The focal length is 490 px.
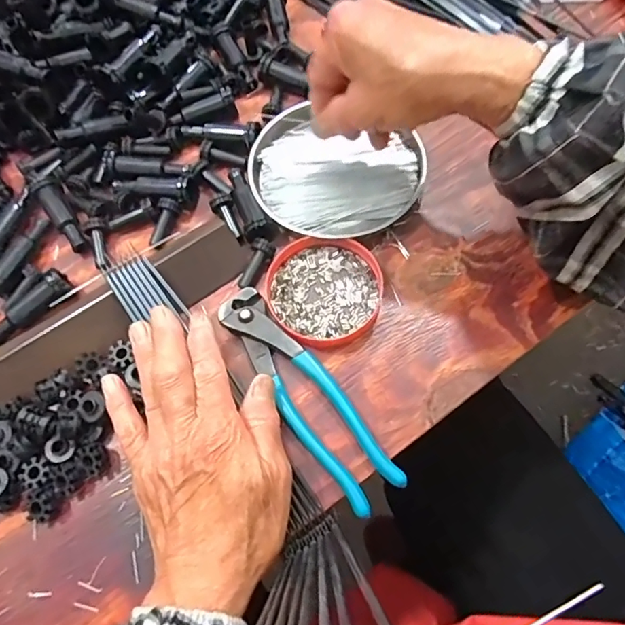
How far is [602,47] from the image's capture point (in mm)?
231

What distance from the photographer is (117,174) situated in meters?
0.389

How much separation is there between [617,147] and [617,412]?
0.908 meters

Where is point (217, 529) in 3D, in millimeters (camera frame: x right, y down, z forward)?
(-49, 111, 254)

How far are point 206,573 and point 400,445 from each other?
13.4cm

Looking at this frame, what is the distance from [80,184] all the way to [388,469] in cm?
31.7

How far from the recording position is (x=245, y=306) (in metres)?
0.340

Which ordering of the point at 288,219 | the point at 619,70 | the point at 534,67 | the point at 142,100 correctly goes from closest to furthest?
1. the point at 619,70
2. the point at 534,67
3. the point at 288,219
4. the point at 142,100

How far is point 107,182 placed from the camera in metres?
0.395

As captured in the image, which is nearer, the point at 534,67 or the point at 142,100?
the point at 534,67

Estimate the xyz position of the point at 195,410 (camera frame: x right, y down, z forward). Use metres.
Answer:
(-0.066, 0.056, 0.282)

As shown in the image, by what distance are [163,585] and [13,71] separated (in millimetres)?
399

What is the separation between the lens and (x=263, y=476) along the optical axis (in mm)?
265

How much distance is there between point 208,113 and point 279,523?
0.322m

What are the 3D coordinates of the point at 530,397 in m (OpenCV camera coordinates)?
(0.469, 0.184, 1.052)

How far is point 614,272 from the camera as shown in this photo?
288mm

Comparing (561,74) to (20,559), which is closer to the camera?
(561,74)

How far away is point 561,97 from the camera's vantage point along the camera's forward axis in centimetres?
23.9

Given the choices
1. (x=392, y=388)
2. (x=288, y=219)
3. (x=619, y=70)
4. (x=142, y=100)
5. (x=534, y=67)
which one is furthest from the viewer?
(x=142, y=100)

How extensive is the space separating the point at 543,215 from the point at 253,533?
247 mm

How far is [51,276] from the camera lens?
1.139ft

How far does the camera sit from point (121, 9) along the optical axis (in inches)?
16.80

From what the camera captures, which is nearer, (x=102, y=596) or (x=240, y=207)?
(x=102, y=596)
